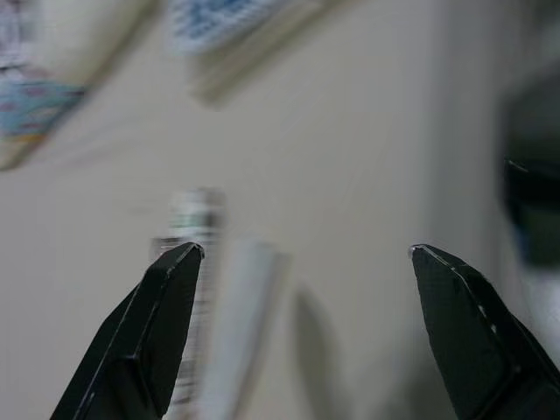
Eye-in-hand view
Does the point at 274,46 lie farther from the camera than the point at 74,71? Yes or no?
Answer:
no
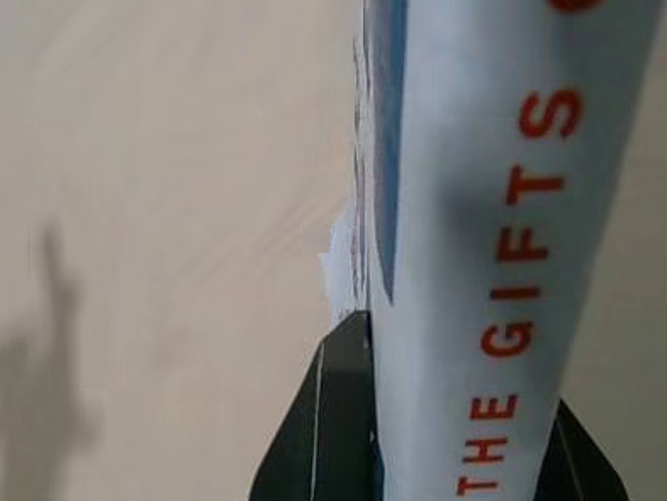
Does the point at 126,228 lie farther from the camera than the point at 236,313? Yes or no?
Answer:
yes
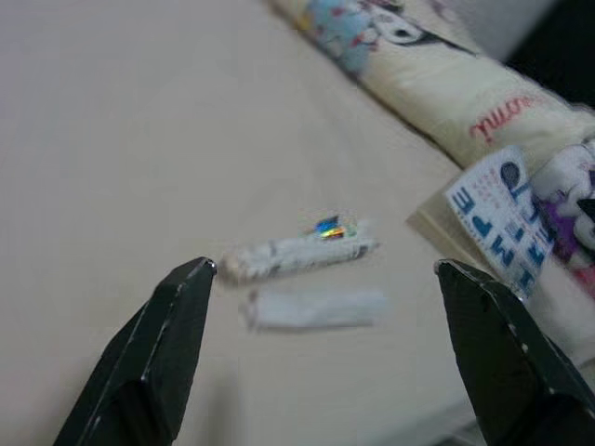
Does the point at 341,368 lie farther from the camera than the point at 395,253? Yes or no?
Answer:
no
